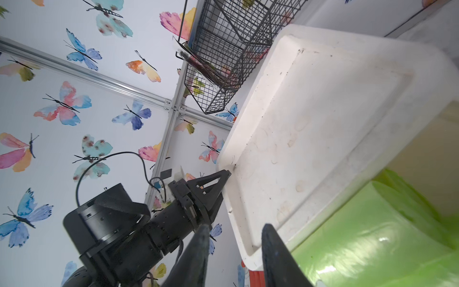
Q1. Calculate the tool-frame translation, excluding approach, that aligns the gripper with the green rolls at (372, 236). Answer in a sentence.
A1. Go 4.0 in right and 0.8 in down.

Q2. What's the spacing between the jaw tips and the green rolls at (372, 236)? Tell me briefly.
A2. 4.1 in in a straight line.

